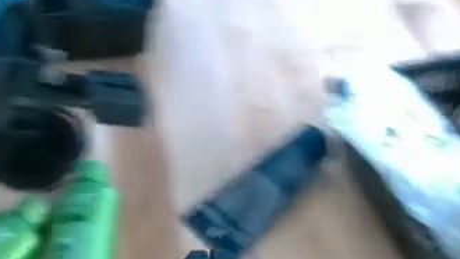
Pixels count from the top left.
camera range to the dark blue squeeze tube at pixel [236, 216]	11.0 in
the dark blue squeeze tube at pixel [236, 216] size along longest axis	3.9 in
the dark blue squeeze tube at pixel [236, 216] span across	1.4 in
